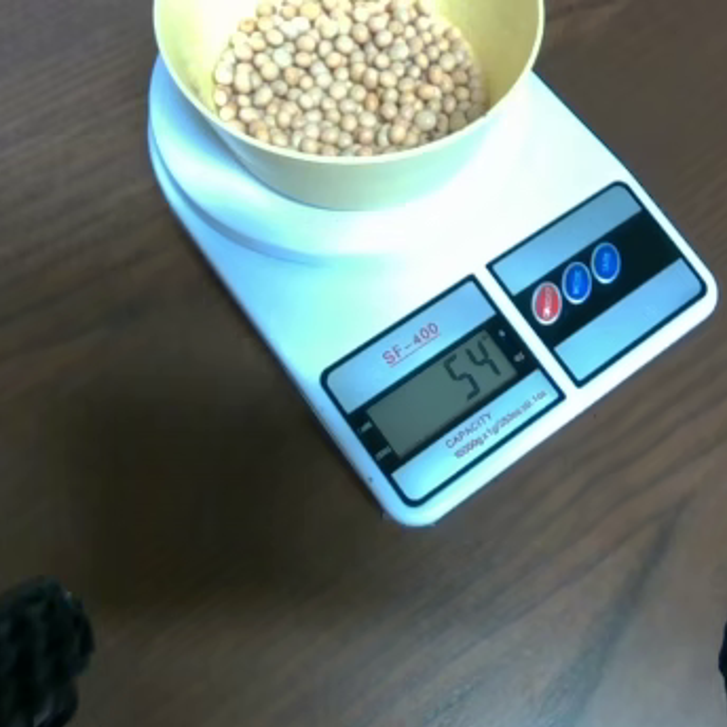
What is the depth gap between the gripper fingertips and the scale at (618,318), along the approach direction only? 16.4 centimetres.
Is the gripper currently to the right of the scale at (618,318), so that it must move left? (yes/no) no
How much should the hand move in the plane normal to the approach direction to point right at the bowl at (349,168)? The gripper should go 1.7 centimetres left and 4.0 centimetres up.
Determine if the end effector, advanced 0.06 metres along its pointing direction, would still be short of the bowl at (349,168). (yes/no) yes
